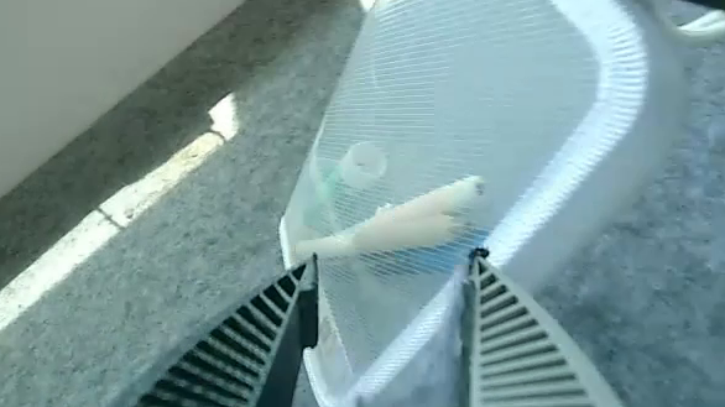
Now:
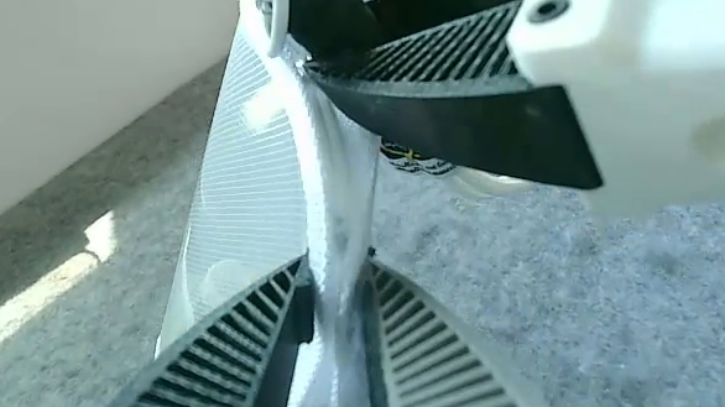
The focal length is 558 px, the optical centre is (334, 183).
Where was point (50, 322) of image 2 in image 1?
[186, 195]
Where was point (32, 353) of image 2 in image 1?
[174, 221]
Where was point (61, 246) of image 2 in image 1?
[189, 126]
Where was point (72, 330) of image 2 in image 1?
[207, 204]
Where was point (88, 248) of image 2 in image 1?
[213, 128]
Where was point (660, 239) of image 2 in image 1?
out of view
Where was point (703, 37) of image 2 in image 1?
out of view
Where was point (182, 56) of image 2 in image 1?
out of view
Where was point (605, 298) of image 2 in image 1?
out of view
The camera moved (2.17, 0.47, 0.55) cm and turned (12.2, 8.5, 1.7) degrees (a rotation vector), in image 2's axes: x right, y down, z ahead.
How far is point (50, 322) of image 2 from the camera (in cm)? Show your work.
In image 1: (186, 195)
Lens distortion: small
Corrected for the turn = (186, 195) rotated by (-12.2, -8.5, -1.7) degrees = (89, 327)
Shift in x = 89 − 50 = 39 px
Pixels from centre = 89 − 334 = -245 px
Depth = (focal length × move right − pixels from centre × move ahead) / shift = (558 × 2.17 − (-245) × 0.55) / 39 = (1210.86 − (-134.75)) / 39 = 1345.61 / 39 = 34.5 cm
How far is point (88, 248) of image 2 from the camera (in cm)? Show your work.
In image 1: (213, 128)
Lens distortion: small
Corrected for the turn = (213, 128) rotated by (-12.2, -8.5, -1.7) degrees = (122, 253)
Shift in x = 122 − 88 = 34 px
Pixels from centre = 122 − 334 = -212 px
Depth = (focal length × move right − pixels from centre × move ahead) / shift = (558 × 2.17 − (-212) × 0.55) / 34 = (1210.86 − (-116.6)) / 34 = 1327.46 / 34 = 39.0 cm
